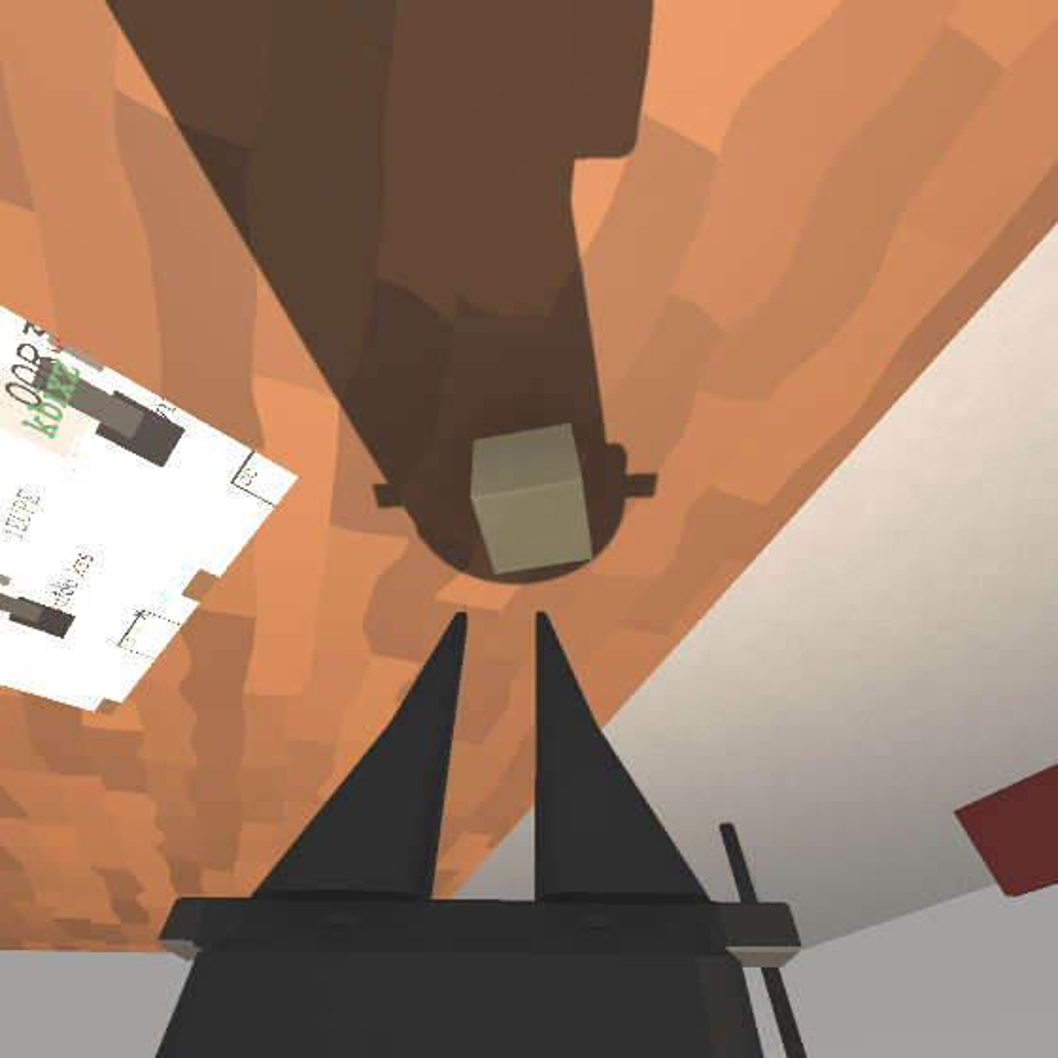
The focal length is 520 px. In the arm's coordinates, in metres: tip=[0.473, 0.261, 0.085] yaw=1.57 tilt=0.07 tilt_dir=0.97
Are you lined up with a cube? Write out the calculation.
Cube: pixel (529, 499)
Going straight down, the gripper lands at: (500, 515)
Offset right in the picture ≈ 0.009 m
Offset up in the picture ≈ 0.005 m
Picture right, in the arm's axes = (cos(yaw), sin(yaw)) = (cos(1.57), sin(1.57)) = (0.001, 1.000)
Picture up, in the arm's axes = (-sin(yaw), cos(yaw)) = (-1.000, 0.001)
Move = offset right × picture right + offset up × picture up = 0.009 × (0.001, 1.000) + 0.005 × (-1.000, 0.001) = (-0.005, 0.009) m
Goal = tip + move = (0.473, 0.261) + (-0.005, 0.009) = (0.468, 0.270) m
Length of the move = √((-0.005)² + 0.009²) = 0.010 m
Lined up (within 0.02 m)? 0.010 < 0.02, so yes
